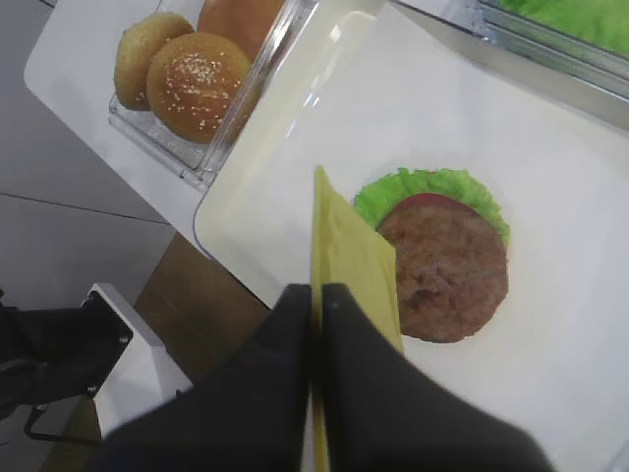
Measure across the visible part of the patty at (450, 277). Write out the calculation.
Actual size ≈ 9.3 cm
Edges: (432, 195), (464, 338)
Size in the image = sqrt((464 - 432)^2 + (338 - 195)^2) = 147 px
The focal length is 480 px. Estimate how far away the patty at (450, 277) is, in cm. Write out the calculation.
Distance from the camera = focal length * actual size / size in the image = 480 * 9.3 / 147 = 30.4 cm
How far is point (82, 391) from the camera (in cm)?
52.9
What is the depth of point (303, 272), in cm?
39.9
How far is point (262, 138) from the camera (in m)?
0.42
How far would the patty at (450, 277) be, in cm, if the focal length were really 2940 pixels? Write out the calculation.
Distance from the camera = focal length * actual size / size in the image = 2940 * 9.3 / 147 = 186.0 cm
